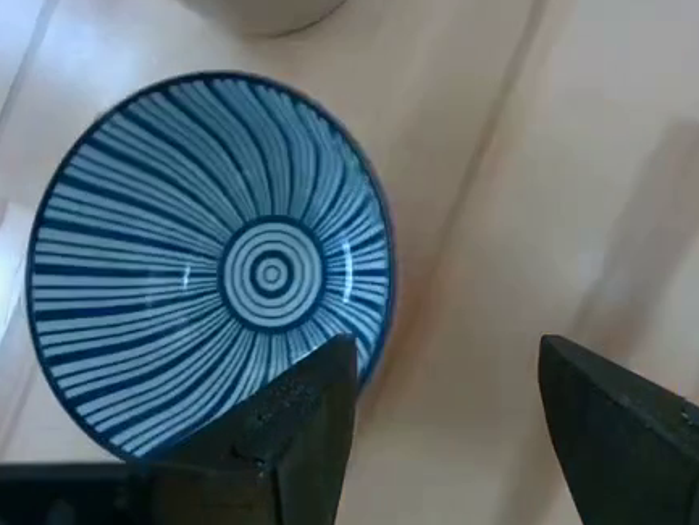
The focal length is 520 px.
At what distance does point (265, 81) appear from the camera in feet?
0.540

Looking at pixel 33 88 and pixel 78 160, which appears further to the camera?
pixel 33 88

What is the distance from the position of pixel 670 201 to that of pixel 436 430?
4.88 inches

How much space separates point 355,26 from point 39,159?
162 millimetres

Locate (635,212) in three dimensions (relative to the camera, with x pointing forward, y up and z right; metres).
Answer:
(0.185, 0.019, 0.107)

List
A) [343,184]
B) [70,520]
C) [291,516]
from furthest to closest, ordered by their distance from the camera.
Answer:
[343,184] > [291,516] > [70,520]

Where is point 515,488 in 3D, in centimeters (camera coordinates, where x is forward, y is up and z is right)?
(19.3, -8.6, 6.4)

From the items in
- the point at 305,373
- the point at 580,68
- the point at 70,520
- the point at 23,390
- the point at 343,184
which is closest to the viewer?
the point at 70,520

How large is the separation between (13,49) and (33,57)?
0.50 inches

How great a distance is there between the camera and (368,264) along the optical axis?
175mm

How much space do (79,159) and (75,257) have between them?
0.034 meters

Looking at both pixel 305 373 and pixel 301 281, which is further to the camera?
pixel 301 281

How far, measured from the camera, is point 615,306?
185 millimetres

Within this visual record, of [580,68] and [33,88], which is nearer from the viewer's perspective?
[580,68]

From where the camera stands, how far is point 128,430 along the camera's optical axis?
0.588ft

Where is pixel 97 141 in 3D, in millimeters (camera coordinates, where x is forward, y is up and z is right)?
(182, 40, -83)

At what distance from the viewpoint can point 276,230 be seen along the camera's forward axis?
19.7 centimetres

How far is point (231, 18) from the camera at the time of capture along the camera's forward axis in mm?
214

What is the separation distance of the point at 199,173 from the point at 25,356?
14.0 centimetres

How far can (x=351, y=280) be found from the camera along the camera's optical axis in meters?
0.183

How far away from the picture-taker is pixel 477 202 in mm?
202

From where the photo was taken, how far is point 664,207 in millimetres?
182

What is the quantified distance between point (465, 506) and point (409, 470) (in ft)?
0.083
